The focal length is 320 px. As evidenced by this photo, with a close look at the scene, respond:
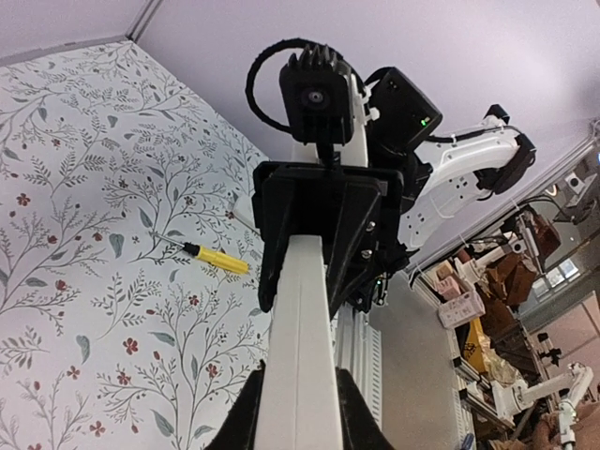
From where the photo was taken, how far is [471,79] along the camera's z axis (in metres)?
0.61

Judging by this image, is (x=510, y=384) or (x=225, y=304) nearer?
(x=225, y=304)

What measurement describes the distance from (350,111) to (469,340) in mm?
1374

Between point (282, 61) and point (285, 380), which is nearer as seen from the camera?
point (285, 380)

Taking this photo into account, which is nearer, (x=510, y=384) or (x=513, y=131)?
(x=513, y=131)

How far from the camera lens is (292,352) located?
0.09 meters

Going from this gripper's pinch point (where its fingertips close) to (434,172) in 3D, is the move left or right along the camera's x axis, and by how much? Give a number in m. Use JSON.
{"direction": "right", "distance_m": 0.151}

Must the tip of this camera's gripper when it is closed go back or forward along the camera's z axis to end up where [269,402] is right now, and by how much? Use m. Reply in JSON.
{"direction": "back", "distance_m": 0.025}

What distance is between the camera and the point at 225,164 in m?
0.59

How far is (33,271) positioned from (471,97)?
0.84 metres

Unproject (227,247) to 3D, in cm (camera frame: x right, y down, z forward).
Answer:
(-10.3, 3.9, 46.5)

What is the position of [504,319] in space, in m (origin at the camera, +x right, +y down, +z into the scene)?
(2.824, 1.340, 3.583)

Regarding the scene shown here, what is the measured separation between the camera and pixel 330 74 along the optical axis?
0.14 metres

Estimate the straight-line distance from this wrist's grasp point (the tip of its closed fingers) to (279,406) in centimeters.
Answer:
2.8

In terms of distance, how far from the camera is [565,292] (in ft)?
10.83

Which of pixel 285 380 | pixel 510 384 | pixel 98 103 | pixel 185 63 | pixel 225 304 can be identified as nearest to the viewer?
pixel 285 380

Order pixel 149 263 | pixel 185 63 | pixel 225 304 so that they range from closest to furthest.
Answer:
pixel 149 263 → pixel 225 304 → pixel 185 63

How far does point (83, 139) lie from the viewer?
371 millimetres

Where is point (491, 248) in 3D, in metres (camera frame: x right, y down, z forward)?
(0.893, 0.130, 1.281)

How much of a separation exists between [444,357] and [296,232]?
0.80m

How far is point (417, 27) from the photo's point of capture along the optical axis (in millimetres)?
573

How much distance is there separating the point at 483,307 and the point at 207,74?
1012 mm

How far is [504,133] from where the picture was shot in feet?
1.20

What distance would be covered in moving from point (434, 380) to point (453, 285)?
18.05 inches

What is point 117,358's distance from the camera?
0.26 m

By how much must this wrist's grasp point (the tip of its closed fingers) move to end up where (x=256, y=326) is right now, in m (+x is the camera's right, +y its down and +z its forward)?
(-0.055, 0.090, 0.316)

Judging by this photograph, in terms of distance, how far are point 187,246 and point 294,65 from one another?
0.31 m
